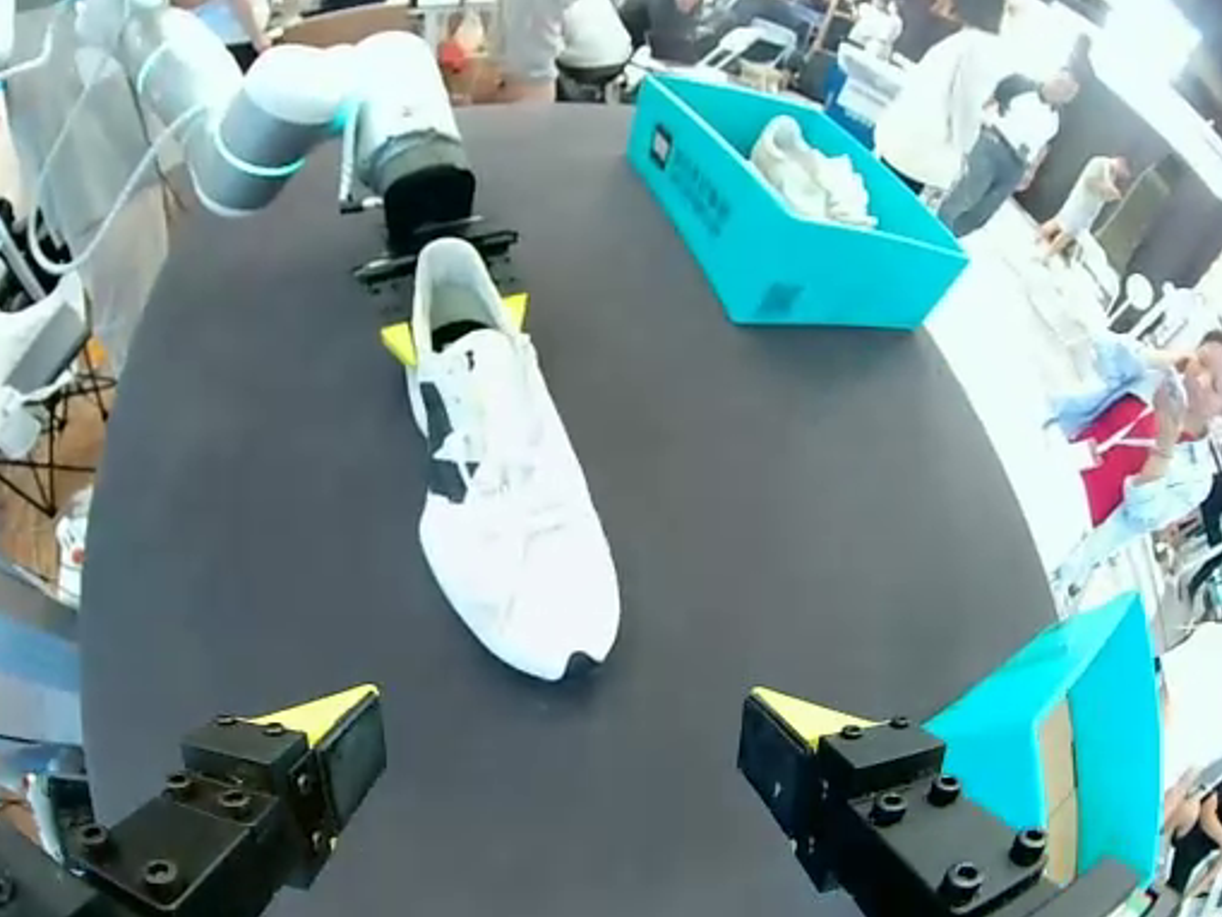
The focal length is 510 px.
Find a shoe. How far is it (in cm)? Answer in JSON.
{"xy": [512, 534], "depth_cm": 27.5}
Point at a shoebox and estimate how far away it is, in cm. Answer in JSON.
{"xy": [779, 265], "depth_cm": 38.6}
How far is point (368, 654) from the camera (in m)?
0.305
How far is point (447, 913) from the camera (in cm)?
24.1
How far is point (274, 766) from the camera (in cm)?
6.1
